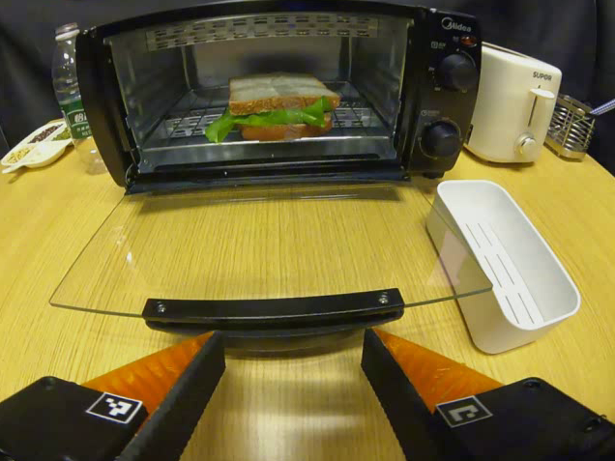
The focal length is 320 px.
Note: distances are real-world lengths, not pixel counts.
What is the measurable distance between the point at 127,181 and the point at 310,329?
0.732ft

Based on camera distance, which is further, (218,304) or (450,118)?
(450,118)

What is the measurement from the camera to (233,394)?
0.151m

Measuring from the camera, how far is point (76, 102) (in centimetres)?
24.4

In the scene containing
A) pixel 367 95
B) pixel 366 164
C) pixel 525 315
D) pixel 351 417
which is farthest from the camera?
pixel 367 95

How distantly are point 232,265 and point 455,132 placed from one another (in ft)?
0.743

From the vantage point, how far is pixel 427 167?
0.272 m

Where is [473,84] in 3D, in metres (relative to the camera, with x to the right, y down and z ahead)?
(0.138, -0.133, 0.201)

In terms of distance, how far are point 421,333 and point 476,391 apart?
0.101 metres

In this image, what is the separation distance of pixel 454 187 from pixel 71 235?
0.359 m

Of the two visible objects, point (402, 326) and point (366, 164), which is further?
point (366, 164)

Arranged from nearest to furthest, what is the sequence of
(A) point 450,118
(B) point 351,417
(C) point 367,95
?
(B) point 351,417 < (A) point 450,118 < (C) point 367,95

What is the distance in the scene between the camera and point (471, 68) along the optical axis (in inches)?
7.39

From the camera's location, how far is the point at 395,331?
18.3 centimetres

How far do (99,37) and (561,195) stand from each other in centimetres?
51.6

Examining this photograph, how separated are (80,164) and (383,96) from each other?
0.401m

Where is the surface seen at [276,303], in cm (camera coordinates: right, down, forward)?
(-1.5, 4.2, 15.0)

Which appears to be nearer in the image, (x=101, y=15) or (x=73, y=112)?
(x=73, y=112)

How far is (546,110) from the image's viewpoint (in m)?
0.253

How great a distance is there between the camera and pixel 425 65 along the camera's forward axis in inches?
7.71

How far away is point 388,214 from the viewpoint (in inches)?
10.48

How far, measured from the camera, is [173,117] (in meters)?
0.313

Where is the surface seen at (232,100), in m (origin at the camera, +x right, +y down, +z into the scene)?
(-0.065, -0.128, 0.240)
